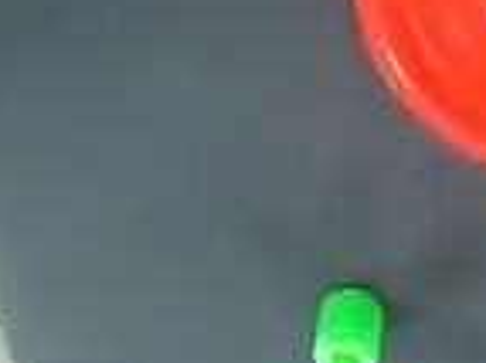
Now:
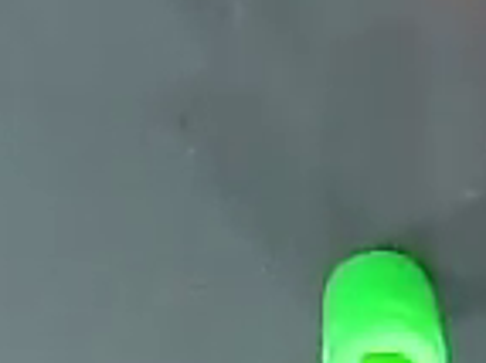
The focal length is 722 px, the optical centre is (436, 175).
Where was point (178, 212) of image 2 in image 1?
[233, 260]
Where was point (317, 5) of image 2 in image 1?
[313, 138]
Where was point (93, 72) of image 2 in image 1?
[176, 176]
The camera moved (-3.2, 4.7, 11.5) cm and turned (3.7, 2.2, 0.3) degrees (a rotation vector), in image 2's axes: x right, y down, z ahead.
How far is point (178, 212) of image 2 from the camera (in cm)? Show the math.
In image 1: (233, 260)
Lens distortion: too large to triangulate
Estimated depth ≈ 17.7 cm
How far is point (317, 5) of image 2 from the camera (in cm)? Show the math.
In image 1: (313, 138)
Lens distortion: too large to triangulate
Estimated depth ≈ 17.5 cm
